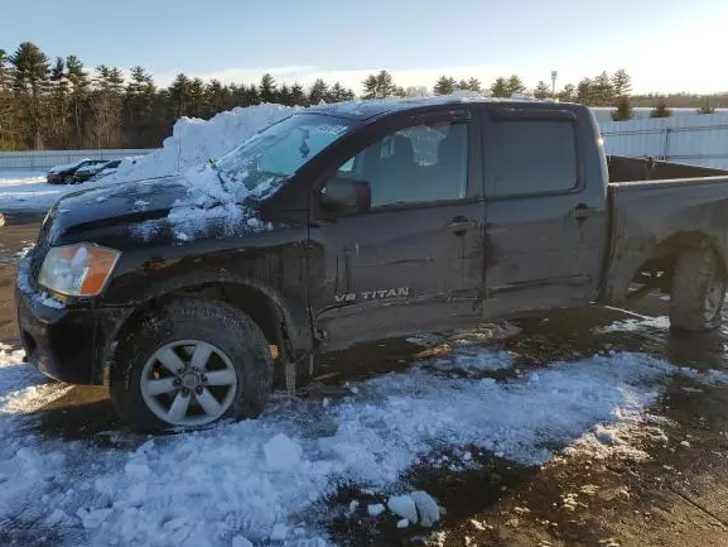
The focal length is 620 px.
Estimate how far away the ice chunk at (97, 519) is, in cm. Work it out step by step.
Endpoints: (76, 512), (112, 512)
True span ≈ 16.4 cm
Apparent span = 112 - 76 = 36 px
Distance from the camera = focal length × true span / apparent span = 620 × 16.4 / 36 = 282.4 cm
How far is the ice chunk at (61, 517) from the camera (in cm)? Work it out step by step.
Endpoints: (45, 519), (78, 519)
True span ≈ 14.7 cm
Apparent span = 78 - 45 = 33 px
Distance from the camera = focal length × true span / apparent span = 620 × 14.7 / 33 = 276.2 cm
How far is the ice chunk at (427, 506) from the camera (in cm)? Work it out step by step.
Endpoints: (419, 490), (431, 526)
True span ≈ 17.7 cm
Apparent span = √((431 - 419)² + (526 - 490)²) = 38 px
Distance from the camera = focal length × true span / apparent span = 620 × 17.7 / 38 = 288.8 cm
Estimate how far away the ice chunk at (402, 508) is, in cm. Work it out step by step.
Endpoints: (388, 508), (416, 509)
True span ≈ 13.1 cm
Apparent span = √((416 - 388)² + (509 - 508)²) = 28 px
Distance from the camera = focal length × true span / apparent span = 620 × 13.1 / 28 = 290.1 cm
